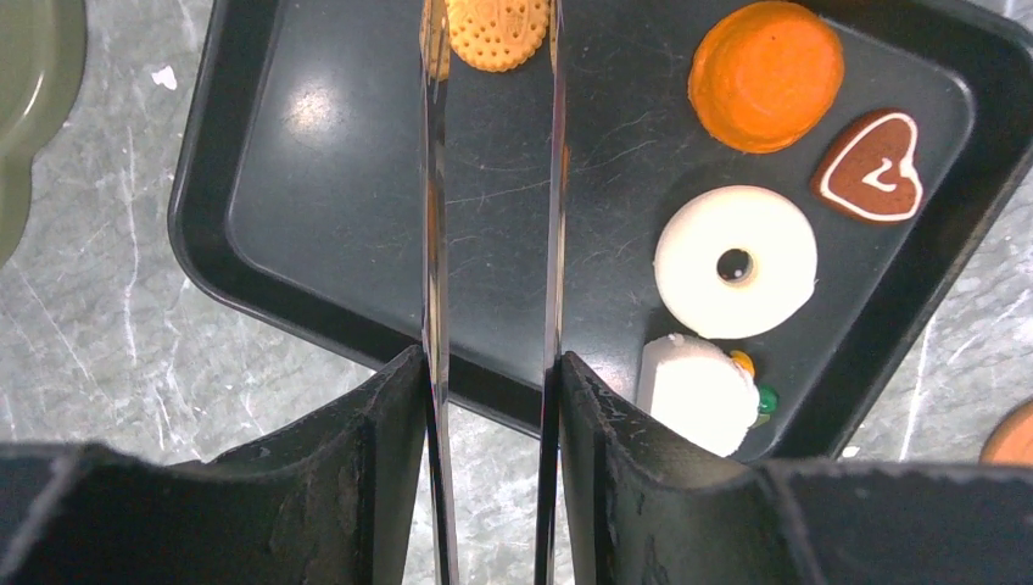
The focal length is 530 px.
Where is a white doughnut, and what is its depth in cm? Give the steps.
Pixel: (741, 218)
Edges: (656, 282), (815, 242)
Span in the image = √((815 − 656)² + (282 − 242)²) = 164 px
Real span ≈ 6.8 cm
Depth = focal length × real span ÷ span in the image = 530 × 6.8 ÷ 164 = 22.0 cm
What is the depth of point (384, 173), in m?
0.260
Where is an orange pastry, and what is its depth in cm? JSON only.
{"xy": [765, 78], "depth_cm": 21.1}
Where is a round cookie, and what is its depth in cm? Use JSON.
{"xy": [496, 27], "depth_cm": 22.8}
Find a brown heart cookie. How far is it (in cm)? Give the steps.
Pixel: (866, 182)
Edges: (867, 115), (867, 221)
Span in the image = 221 − 115 = 106 px
Real span ≈ 4.6 cm
Depth = focal length × real span ÷ span in the image = 530 × 4.6 ÷ 106 = 23.0 cm
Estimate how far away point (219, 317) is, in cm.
29.0
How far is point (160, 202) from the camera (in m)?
0.277
